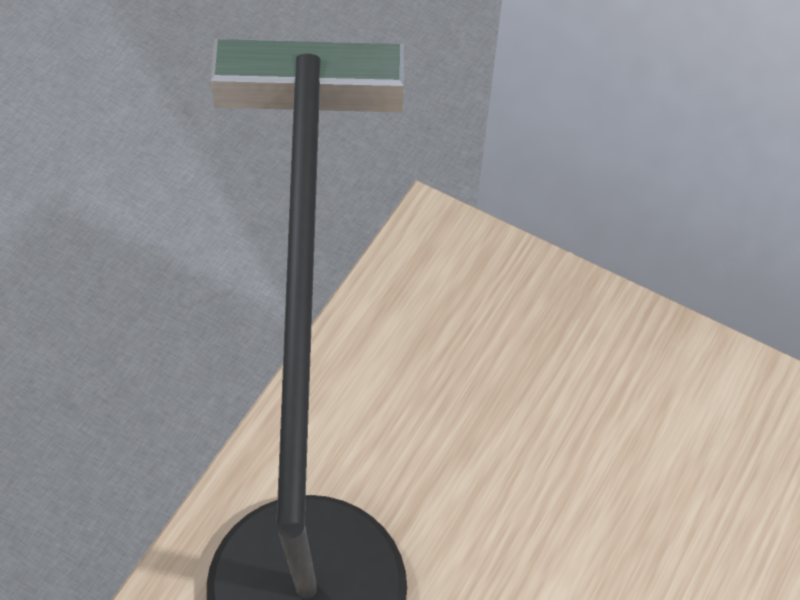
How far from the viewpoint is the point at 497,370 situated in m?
0.935

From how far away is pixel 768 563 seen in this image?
86.9cm

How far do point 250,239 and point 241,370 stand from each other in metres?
0.218

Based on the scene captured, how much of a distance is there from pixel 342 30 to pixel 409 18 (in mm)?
110

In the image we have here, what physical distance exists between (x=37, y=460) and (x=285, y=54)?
1.337 m

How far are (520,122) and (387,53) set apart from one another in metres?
0.449

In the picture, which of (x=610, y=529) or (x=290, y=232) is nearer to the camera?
(x=290, y=232)

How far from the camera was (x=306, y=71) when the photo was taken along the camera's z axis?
0.690 metres

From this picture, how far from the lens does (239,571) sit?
837 mm

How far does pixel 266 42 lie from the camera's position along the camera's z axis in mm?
702

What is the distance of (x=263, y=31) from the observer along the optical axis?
235.3 centimetres

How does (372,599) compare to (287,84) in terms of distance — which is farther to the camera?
(372,599)

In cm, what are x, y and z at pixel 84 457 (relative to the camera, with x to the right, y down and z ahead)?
(-41.0, 20.5, 193.3)

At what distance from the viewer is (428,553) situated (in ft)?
2.841

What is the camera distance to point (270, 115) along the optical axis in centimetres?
225.9

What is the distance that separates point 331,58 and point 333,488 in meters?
0.294

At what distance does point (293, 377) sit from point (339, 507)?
23.4 cm

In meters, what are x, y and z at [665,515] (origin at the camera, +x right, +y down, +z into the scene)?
(0.158, 0.128, 0.884)

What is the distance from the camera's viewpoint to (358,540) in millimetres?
850

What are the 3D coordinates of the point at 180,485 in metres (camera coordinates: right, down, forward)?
(-0.282, 0.239, 1.915)

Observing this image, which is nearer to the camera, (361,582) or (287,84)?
(287,84)
